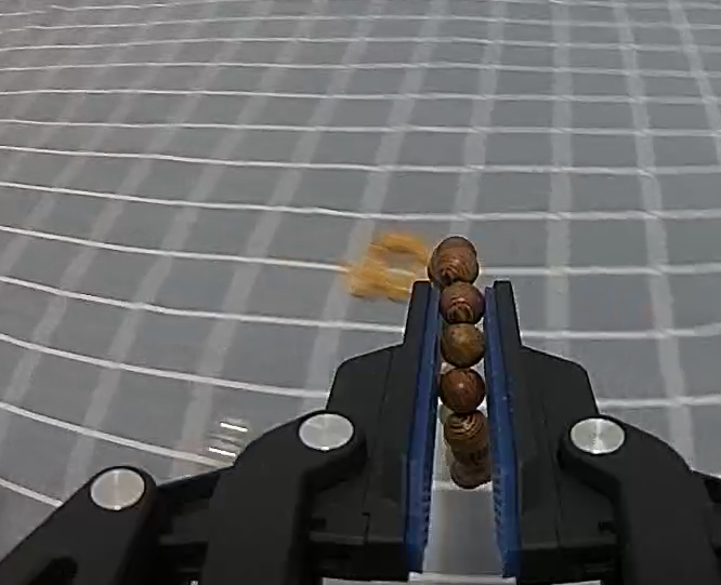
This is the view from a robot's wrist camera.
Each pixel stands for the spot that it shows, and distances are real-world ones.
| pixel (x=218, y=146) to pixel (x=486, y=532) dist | 11.0 inches. |
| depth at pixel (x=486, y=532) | 9.2 inches. |
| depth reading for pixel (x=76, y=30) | 21.3 inches. |
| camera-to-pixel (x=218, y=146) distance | 15.9 inches. |
